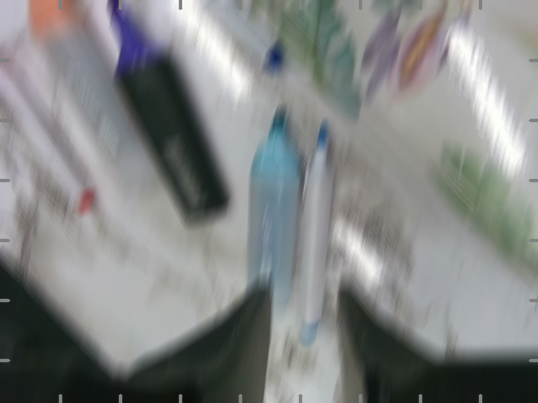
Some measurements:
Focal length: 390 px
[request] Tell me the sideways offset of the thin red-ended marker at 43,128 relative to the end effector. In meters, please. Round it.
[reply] 0.13 left
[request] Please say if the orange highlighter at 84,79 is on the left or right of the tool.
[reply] left
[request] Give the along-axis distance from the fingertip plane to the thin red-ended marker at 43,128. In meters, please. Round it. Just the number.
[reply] 0.09
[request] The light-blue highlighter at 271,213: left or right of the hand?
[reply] left
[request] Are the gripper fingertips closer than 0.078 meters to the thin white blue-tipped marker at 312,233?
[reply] yes
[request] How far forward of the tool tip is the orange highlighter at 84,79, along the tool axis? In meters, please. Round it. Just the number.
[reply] 0.08
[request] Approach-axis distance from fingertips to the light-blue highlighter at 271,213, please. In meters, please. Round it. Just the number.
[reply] 0.05
